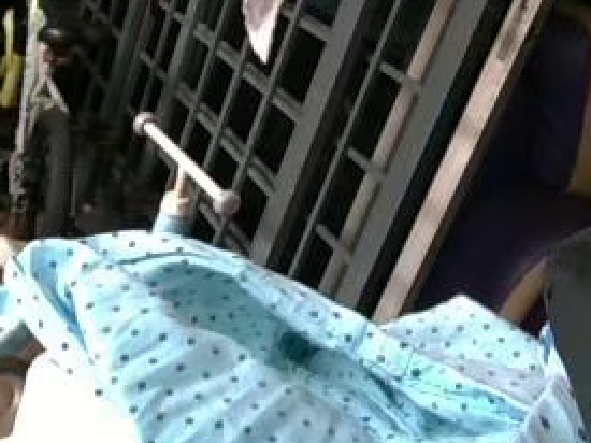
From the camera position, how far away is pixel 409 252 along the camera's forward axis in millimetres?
1315

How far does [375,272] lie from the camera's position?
1.263 m

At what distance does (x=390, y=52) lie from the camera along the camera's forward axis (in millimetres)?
1268

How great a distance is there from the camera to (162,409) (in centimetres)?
25.6

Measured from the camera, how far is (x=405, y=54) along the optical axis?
126.8cm

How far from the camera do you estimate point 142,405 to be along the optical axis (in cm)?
25.5

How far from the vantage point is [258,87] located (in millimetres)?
1478

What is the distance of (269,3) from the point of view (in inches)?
55.55
